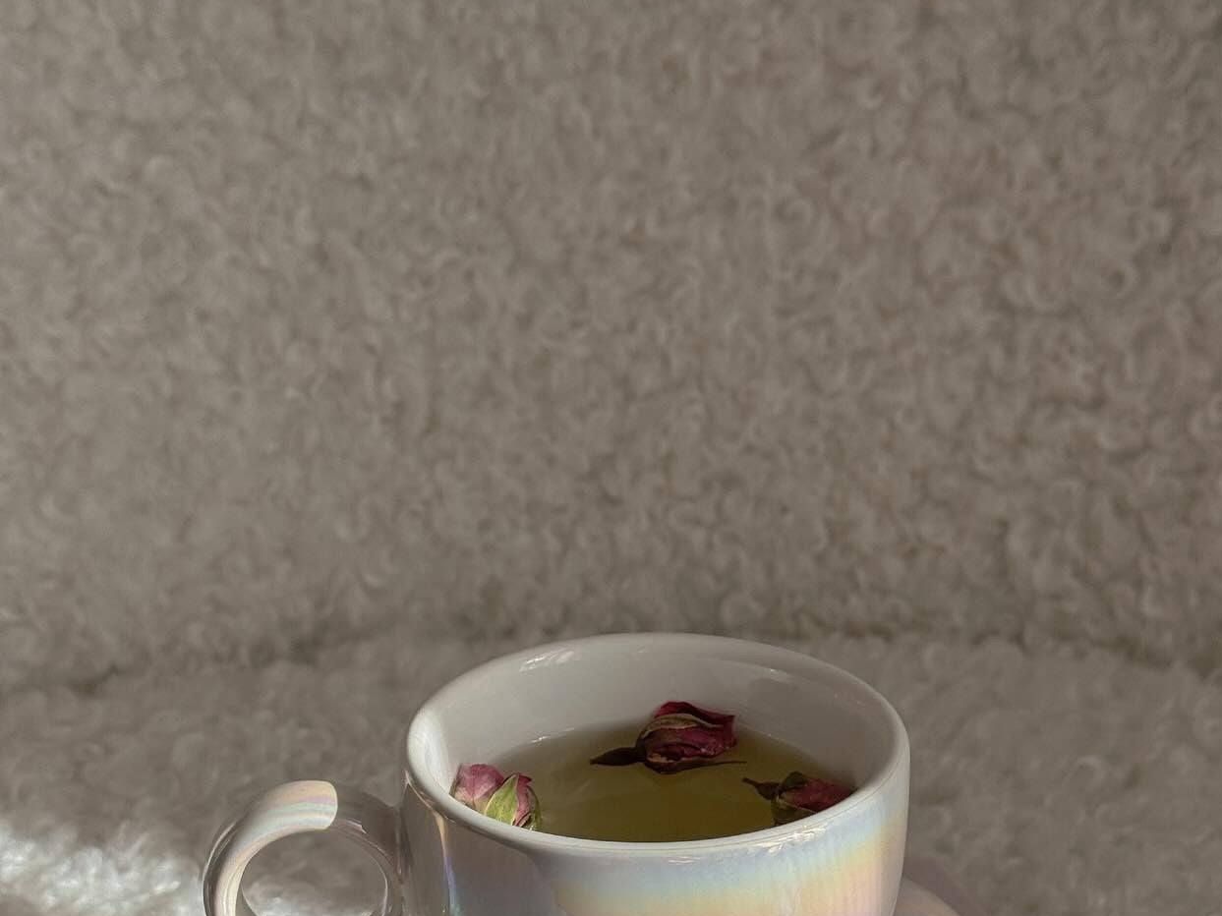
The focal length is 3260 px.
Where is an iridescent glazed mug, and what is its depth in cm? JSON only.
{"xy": [592, 909], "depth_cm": 57.6}
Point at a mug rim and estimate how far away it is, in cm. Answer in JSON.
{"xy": [665, 849], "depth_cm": 57.3}
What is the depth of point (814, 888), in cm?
58.5
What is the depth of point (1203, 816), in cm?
85.3
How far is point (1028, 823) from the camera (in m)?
0.85
